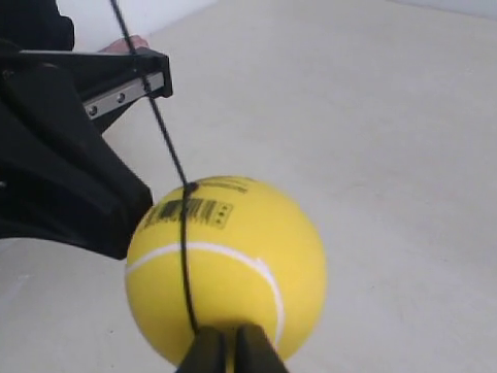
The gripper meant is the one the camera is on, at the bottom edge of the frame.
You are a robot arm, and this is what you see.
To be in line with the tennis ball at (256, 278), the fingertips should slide 0.006 m right.
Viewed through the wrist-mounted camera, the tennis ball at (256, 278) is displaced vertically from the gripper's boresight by 0.020 m up.
